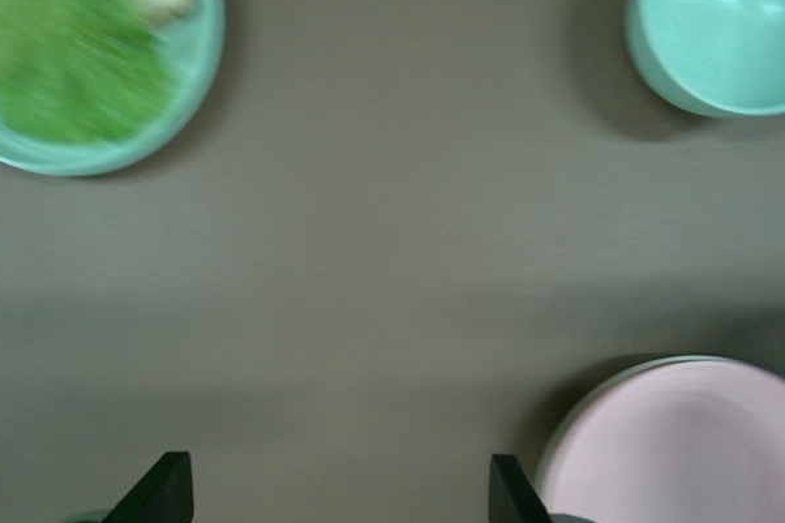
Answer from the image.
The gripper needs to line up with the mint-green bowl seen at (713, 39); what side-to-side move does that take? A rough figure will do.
9 in right
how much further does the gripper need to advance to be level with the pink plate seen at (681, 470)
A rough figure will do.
7 in
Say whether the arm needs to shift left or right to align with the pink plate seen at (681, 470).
right
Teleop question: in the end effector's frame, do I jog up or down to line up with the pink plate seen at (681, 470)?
down
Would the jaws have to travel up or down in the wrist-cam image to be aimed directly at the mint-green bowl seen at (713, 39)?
up
